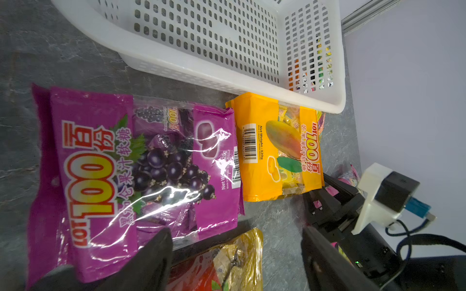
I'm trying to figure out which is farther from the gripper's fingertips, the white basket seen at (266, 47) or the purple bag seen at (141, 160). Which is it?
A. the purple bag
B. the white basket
B
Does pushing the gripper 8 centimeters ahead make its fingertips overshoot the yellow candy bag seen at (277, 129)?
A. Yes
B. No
B
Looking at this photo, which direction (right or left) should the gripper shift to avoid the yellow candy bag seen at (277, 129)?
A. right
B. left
B
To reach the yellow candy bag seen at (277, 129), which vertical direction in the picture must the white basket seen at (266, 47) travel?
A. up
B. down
B
